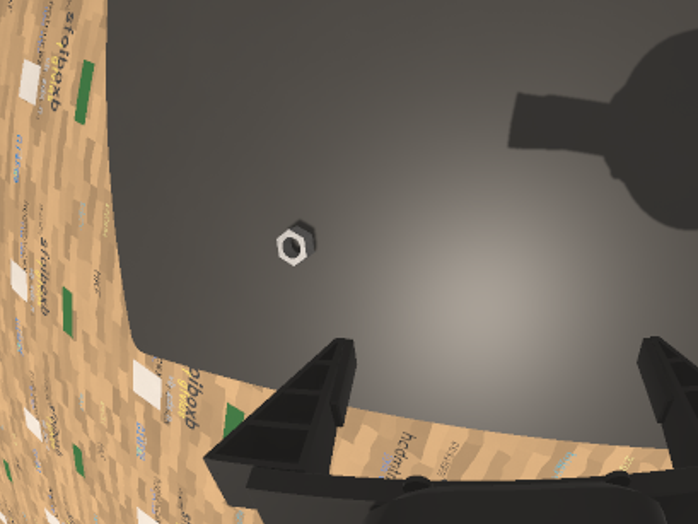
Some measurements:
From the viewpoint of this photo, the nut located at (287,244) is 0.271 m away.
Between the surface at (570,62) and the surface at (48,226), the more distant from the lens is the surface at (48,226).
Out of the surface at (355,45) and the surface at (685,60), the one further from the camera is the surface at (355,45).
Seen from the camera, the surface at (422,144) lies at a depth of 0.230 m.
